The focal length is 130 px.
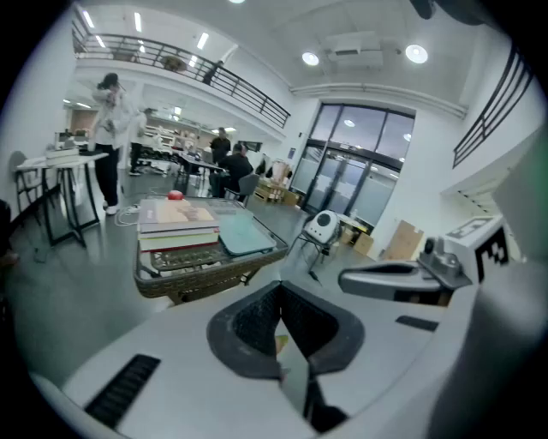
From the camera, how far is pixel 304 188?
4629 millimetres

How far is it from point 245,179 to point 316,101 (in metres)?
4.896

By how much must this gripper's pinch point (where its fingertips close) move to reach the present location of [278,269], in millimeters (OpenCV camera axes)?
(28, 536, 1339)

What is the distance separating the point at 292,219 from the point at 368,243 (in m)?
2.142

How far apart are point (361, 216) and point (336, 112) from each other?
3855 mm

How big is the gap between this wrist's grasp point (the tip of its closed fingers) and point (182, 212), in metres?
0.388

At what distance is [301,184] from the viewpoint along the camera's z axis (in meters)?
4.684

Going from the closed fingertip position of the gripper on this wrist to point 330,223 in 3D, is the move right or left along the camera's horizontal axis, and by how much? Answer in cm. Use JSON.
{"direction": "right", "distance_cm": 66.5}

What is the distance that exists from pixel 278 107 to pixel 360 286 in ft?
19.947

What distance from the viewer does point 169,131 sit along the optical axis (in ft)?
9.121

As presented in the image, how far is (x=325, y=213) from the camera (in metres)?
1.620

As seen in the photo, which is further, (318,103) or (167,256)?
(318,103)

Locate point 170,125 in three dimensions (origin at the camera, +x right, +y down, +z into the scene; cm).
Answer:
(-313.9, -280.8, 273.0)

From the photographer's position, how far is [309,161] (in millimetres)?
4494

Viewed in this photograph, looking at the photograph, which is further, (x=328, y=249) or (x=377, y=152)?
(x=377, y=152)

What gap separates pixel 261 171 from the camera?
202.65 inches

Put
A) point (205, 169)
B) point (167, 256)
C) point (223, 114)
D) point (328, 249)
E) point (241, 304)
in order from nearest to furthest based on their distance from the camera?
point (241, 304) → point (167, 256) → point (328, 249) → point (205, 169) → point (223, 114)

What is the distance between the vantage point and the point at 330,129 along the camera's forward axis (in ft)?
12.866

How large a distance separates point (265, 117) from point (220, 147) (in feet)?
8.952

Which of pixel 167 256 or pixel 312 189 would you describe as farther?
pixel 312 189

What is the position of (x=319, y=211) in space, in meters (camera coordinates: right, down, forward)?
(1.519, -0.269, 4.306)

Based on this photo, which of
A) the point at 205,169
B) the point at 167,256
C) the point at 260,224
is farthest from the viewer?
the point at 205,169

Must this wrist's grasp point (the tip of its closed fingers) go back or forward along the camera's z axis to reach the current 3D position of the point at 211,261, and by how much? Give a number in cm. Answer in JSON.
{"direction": "forward", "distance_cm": 27.9}

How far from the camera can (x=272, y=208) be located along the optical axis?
3540 millimetres

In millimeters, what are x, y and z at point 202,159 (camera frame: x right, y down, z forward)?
(-1382, -1122, 2135)

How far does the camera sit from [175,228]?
30.7cm

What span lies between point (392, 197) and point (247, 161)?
3.776 meters
